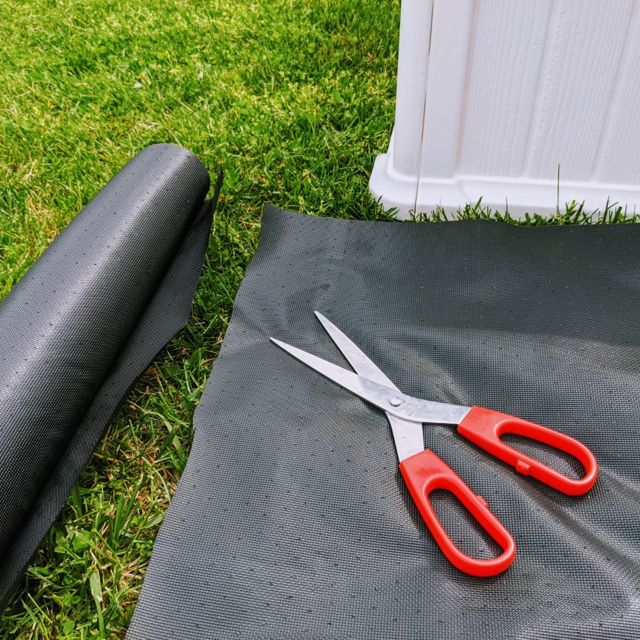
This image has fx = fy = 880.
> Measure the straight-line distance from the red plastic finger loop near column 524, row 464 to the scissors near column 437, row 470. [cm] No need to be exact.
5 centimetres
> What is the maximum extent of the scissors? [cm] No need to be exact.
21 centimetres
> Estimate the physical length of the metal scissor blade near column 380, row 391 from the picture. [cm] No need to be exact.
13 centimetres
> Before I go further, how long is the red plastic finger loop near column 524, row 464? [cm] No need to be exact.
9 centimetres
